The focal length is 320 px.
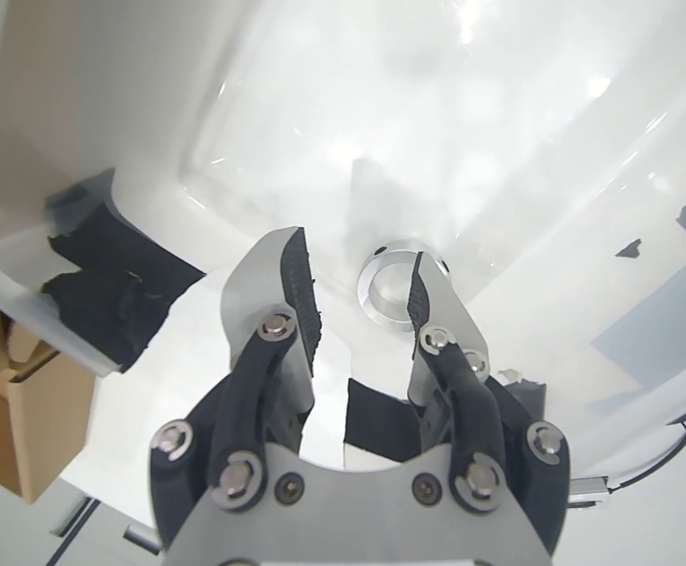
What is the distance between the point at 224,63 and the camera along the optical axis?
0.466 feet

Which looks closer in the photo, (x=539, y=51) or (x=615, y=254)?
(x=539, y=51)

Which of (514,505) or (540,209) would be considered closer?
(514,505)

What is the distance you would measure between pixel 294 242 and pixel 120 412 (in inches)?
11.24

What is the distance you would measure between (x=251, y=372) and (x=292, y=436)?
0.074ft

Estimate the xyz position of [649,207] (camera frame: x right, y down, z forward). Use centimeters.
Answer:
(14.9, -3.6, 14.1)

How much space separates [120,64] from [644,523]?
0.56 meters

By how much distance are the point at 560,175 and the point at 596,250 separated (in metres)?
0.05

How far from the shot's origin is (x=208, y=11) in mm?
124

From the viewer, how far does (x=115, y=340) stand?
0.352 feet

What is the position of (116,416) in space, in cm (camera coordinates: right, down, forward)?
(-20.3, 12.0, 29.6)

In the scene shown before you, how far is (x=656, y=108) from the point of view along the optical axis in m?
0.12

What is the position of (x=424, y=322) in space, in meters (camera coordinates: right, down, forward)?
(0.025, 0.012, 0.099)

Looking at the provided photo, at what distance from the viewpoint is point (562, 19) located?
11.4 cm

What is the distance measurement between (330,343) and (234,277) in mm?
124

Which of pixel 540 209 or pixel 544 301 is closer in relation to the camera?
pixel 540 209

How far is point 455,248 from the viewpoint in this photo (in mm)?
170

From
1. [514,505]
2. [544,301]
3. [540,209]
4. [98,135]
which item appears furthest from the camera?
[544,301]

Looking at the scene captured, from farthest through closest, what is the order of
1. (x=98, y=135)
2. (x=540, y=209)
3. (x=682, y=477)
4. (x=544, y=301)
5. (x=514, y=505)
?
(x=682, y=477)
(x=544, y=301)
(x=540, y=209)
(x=98, y=135)
(x=514, y=505)

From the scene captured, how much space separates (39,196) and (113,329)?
51 mm

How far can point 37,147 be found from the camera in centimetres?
9.5

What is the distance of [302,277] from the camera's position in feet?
0.37

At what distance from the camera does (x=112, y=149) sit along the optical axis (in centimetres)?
12.2
